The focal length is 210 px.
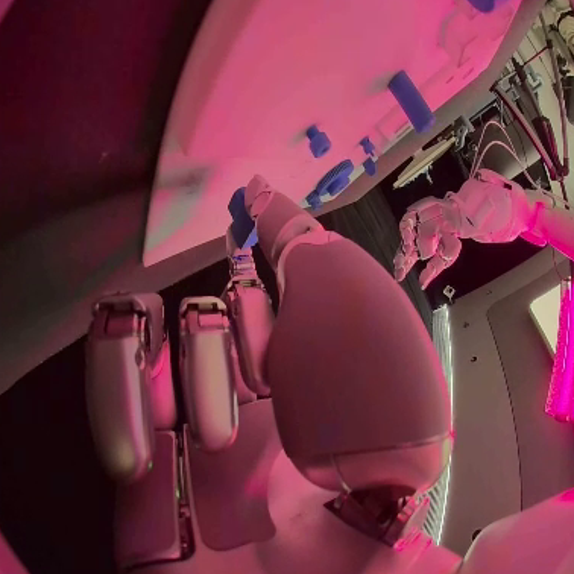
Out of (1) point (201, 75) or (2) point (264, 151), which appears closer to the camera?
(1) point (201, 75)

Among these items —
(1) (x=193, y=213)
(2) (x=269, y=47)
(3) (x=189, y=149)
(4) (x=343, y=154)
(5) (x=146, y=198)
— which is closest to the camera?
(2) (x=269, y=47)

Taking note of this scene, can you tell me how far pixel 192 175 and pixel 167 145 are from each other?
3.0 centimetres

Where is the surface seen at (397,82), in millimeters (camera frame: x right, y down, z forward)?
(75, -110, 99)

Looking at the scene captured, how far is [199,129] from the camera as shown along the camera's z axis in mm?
65

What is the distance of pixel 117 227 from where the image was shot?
0.097 m

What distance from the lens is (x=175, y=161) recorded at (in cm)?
8.6

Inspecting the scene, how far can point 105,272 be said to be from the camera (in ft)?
0.409

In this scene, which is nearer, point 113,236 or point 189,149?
point 189,149

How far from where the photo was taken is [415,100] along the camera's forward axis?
0.097 meters

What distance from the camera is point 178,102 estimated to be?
0.060 metres

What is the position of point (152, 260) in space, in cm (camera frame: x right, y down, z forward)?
(-12.2, -1.8, 16.2)

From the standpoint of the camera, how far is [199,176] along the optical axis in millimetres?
111

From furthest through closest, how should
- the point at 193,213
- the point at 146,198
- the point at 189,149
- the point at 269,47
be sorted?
1. the point at 193,213
2. the point at 146,198
3. the point at 189,149
4. the point at 269,47

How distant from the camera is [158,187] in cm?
9.3

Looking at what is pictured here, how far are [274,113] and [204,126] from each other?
3.5 centimetres

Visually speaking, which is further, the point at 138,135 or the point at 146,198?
the point at 146,198

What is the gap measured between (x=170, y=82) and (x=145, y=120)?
16 mm

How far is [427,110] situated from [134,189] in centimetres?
18.0

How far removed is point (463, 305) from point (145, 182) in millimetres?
3281

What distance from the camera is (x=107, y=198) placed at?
0.075 m

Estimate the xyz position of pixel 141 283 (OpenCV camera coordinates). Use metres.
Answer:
(-0.160, -0.002, 0.192)

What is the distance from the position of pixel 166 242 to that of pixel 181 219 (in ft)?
0.087
